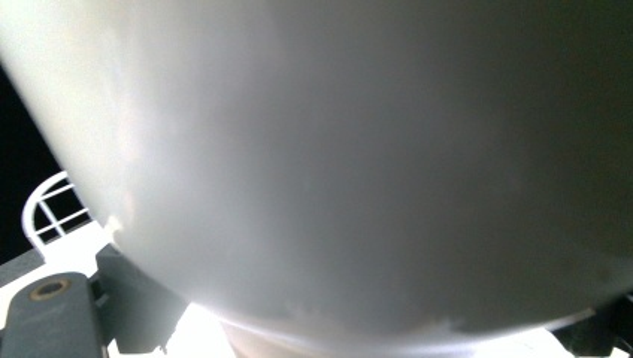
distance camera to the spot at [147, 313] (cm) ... 7.4
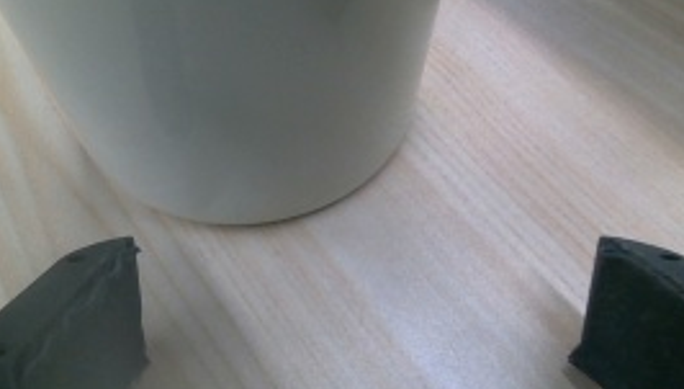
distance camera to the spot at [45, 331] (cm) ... 6.1
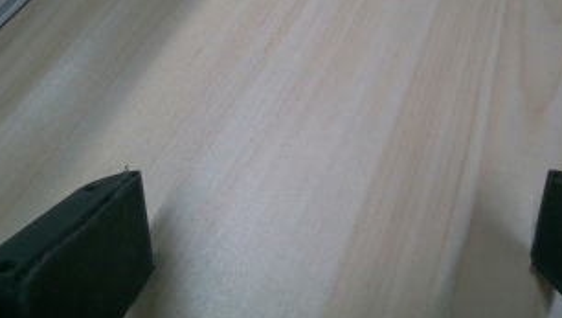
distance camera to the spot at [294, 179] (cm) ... 11.1
